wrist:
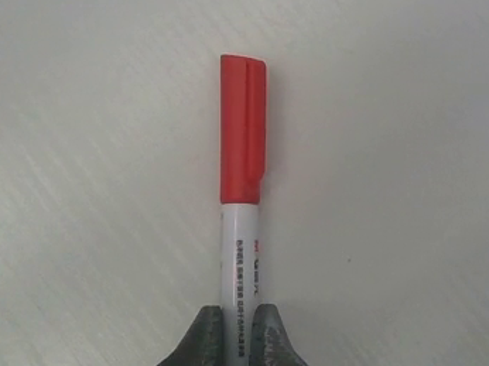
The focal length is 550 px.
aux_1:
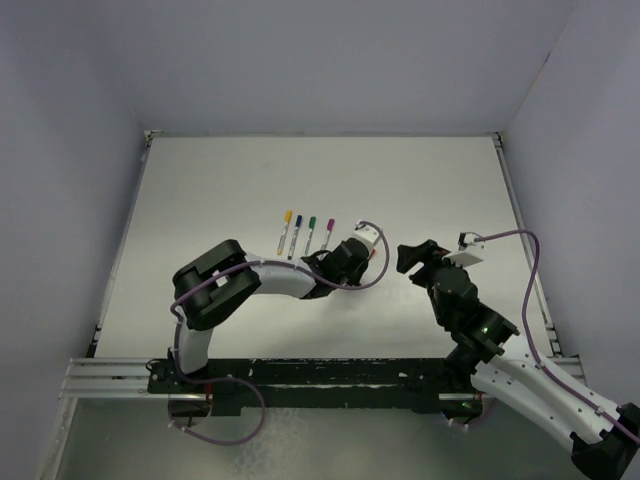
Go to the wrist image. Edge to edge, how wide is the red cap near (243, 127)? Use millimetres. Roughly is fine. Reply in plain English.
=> The red cap near (243, 127) has a width of 12 millimeters.
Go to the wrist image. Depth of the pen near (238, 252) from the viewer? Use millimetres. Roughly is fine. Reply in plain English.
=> The pen near (238, 252) appears at a camera distance of 145 millimeters.
